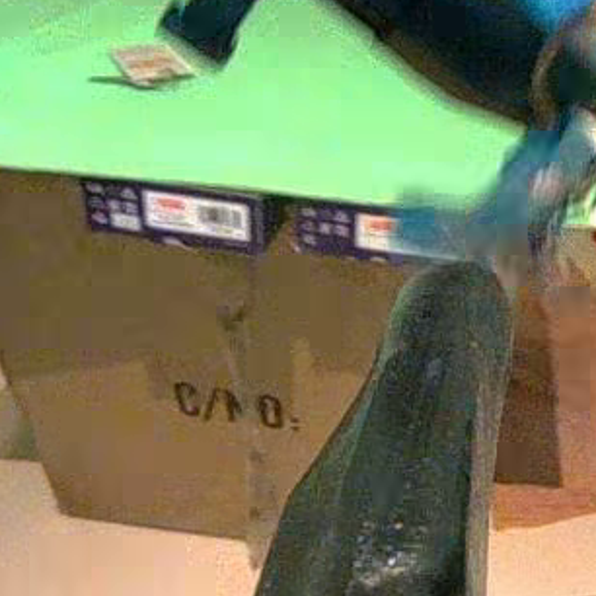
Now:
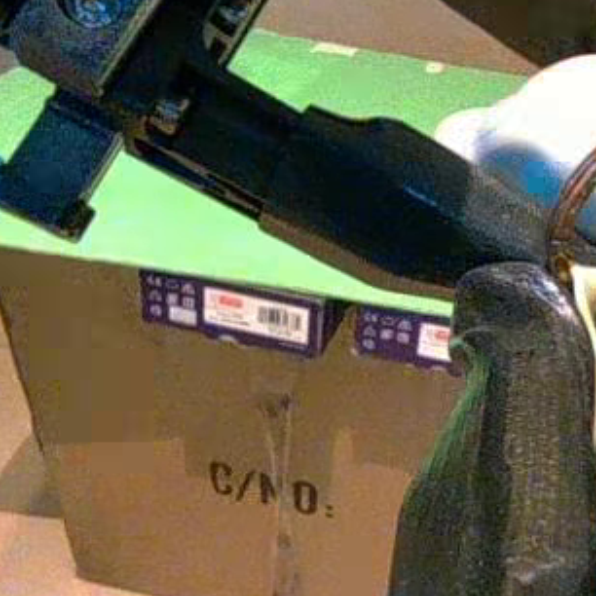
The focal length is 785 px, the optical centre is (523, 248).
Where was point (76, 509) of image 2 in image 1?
[51, 445]
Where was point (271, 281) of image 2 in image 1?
[207, 180]
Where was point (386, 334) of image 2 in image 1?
[325, 228]
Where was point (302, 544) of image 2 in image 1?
[274, 460]
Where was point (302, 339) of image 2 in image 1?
[244, 237]
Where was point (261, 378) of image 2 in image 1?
[214, 291]
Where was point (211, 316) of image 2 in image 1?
[154, 220]
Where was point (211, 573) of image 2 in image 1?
[187, 498]
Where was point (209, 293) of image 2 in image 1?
[149, 196]
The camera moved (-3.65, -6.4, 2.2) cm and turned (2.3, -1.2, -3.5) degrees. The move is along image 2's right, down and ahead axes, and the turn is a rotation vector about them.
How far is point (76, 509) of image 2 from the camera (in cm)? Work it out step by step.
Same point in image 1: (51, 445)
Lens distortion: small
With the camera's turn undone = (51, 445) rotated by (-2.3, 1.2, 3.5) degrees = (56, 447)
Shift in y = 447 − 509 = -62 px
Pixels from centre = 447 − 248 = 199 px
Depth = (focal length × move down − pixels from centre × move ahead) / shift = (785 × (-6.4) − 199 × 2.2) / (-62) = (-5024 − 437.8) / (-62) = -5461.8 / (-62) = 88.1 cm
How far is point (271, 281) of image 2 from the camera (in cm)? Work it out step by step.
Same point in image 1: (207, 180)
Lens distortion: small
With the camera's turn undone = (207, 180) rotated by (-2.3, 1.2, 3.5) degrees = (231, 194)
Shift in y = 194 − 281 = -87 px
Pixels from centre = 194 − 248 = -54 px
Depth = (focal length × move down − pixels from centre × move ahead) / shift = (785 × (-6.4) − (-54) × 2.2) / (-87) = (-5024 − (-118.8)) / (-87) = -4905.2 / (-87) = 56.4 cm
